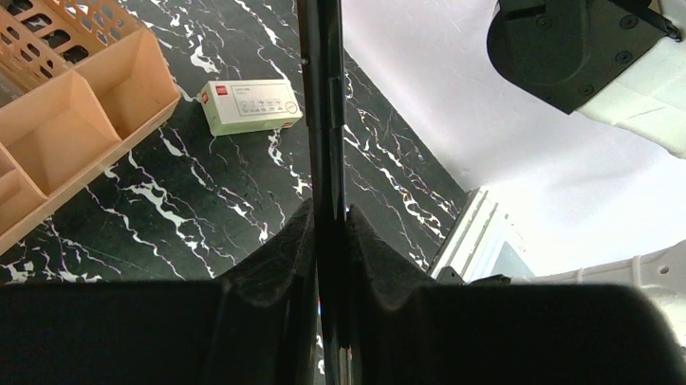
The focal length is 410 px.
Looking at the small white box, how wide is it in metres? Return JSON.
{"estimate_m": 0.061}
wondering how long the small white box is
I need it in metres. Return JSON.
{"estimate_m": 0.116}
